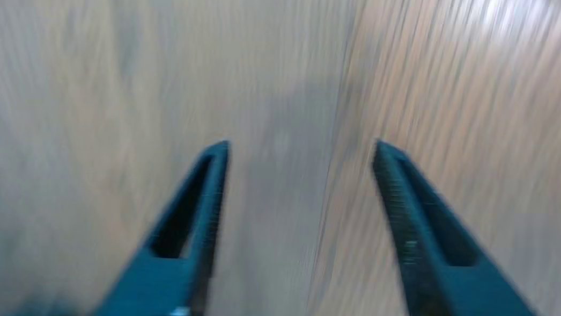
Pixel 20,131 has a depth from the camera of 341 millimetres.
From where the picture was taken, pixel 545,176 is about 224 millimetres away.
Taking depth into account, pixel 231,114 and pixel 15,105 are 225 millimetres apart.
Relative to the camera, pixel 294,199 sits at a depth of 285 millimetres.
